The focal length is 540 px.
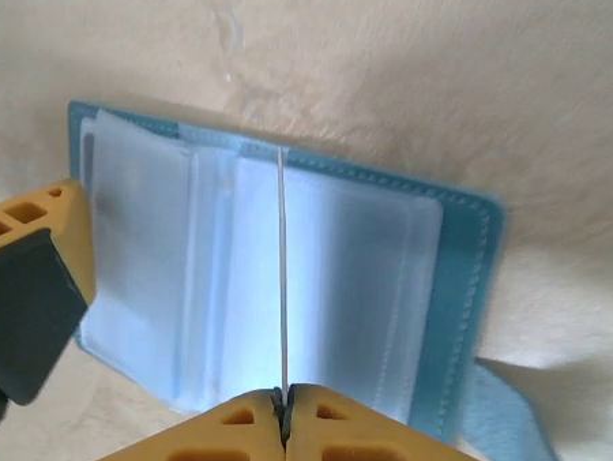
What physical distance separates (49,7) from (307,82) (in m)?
0.120

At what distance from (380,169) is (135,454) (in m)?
0.090

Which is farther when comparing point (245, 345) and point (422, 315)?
point (245, 345)

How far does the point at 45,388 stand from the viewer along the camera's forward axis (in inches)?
10.39

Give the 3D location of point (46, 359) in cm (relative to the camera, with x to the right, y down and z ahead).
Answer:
(-8.1, 4.0, 16.4)

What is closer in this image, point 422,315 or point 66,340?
point 422,315

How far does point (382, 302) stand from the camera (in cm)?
13.8

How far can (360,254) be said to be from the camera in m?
0.139

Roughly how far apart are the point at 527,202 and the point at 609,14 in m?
0.040

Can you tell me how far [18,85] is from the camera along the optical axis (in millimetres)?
220

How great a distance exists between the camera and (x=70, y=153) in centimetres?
20.2

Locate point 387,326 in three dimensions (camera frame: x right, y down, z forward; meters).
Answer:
(0.021, 0.025, 0.139)

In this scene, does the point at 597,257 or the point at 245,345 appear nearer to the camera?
the point at 597,257

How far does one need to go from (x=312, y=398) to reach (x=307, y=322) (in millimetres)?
67

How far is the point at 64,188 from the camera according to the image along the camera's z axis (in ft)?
0.568

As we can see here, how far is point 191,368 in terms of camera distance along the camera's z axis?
18.5 cm

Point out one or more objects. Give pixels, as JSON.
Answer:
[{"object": "thin credit card", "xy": [284, 272]}]

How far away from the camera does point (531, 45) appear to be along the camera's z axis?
0.366ft
